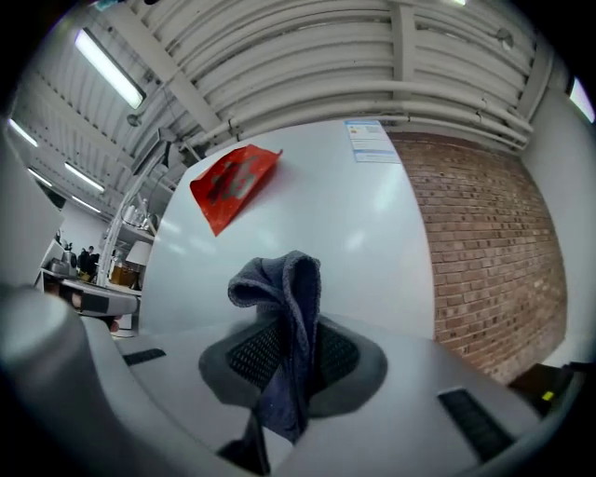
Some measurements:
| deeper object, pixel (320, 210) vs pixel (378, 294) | pixel (320, 210) |
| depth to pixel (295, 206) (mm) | 170 |
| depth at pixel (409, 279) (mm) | 112 |
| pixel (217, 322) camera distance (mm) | 143 |
